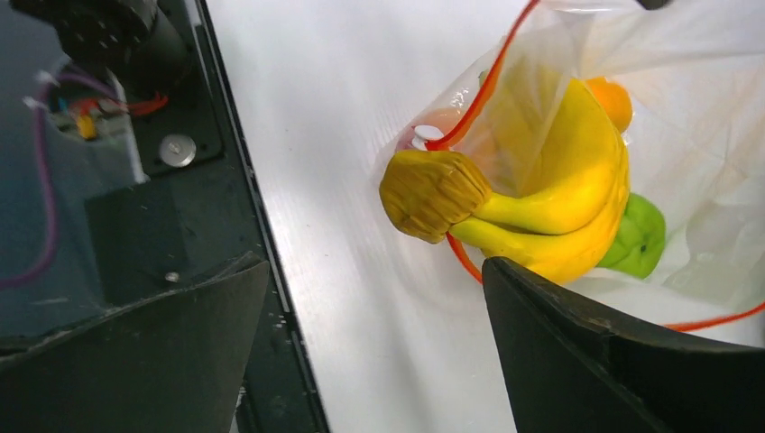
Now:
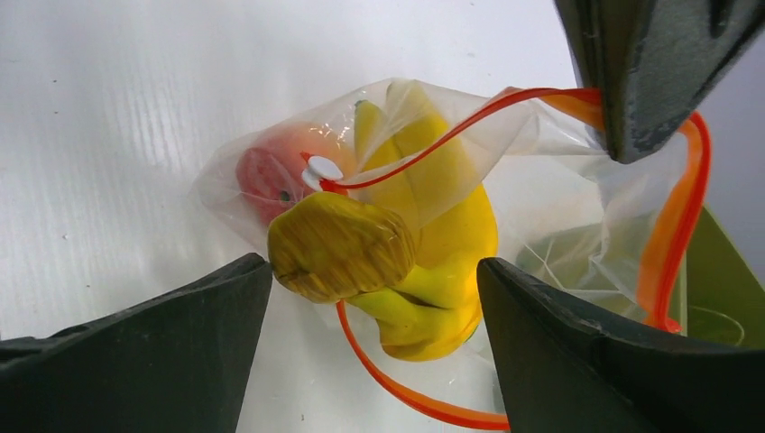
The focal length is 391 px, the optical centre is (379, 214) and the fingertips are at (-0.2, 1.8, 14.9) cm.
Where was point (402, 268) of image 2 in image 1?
[473, 196]
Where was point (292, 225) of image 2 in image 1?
[388, 182]
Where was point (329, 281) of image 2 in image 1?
[425, 220]
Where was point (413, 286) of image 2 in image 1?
[499, 214]
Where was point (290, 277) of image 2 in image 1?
[401, 223]
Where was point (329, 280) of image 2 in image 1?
[425, 219]
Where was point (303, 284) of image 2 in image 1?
[411, 227]
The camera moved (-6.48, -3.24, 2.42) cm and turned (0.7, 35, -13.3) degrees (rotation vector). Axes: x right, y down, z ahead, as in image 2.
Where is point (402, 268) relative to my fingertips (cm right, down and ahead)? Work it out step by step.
In image 1: (473, 196)
Lens distortion: small
Without the rotation = (473, 196) rotated by (-0.7, -35, 13.3) degrees = (229, 194)
Disparity in x = 229 - 402 = -173 px
Pixels from centre = 229 - 379 = -150 px
Depth = (focal length × move right - pixels from centre × move ahead) / disparity = (391 × (-6.48) - (-150) × 2.42) / (-173) = (-2533.68 - (-363)) / (-173) = -2170.68 / (-173) = 12.5 cm
Right of the camera = (x - centre x) × depth / focal length = (402 - 379) × 12.5 / 391 = 0.7 cm
Down from the camera = (y - centre y) × depth / focal length = (268 - 214) × 12.5 / 391 = 1.7 cm
From the fingertips = (right, down, depth) - fingertips = (0.7, 1.7, 12.5) - (-0.2, 1.8, 14.9) = (0.9, -0.1, -2.4) cm
Would the fingertips close on that exact spot? no
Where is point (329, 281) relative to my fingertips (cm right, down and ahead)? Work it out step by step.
In image 1: (425, 220)
Lens distortion: small
Without the rotation = (425, 220) rotated by (-0.7, -35, 13.3) degrees = (167, 207)
Disparity in x = 167 - 329 = -162 px
Pixels from centre = 167 - 379 = -212 px
Depth = (focal length × move right - pixels from centre × move ahead) / disparity = (391 × (-6.48) - (-212) × 2.42) / (-162) = (-2533.68 - (-513.04)) / (-162) = -2020.64 / (-162) = 12.5 cm
Right of the camera = (x - centre x) × depth / focal length = (329 - 379) × 12.5 / 391 = -1.6 cm
Down from the camera = (y - centre y) × depth / focal length = (281 - 214) × 12.5 / 391 = 2.1 cm
From the fingertips = (right, down, depth) - fingertips = (-1.6, 2.1, 12.5) - (-0.2, 1.8, 14.9) = (-1.4, 0.3, -2.4) cm
Would the fingertips close on that exact spot? maybe
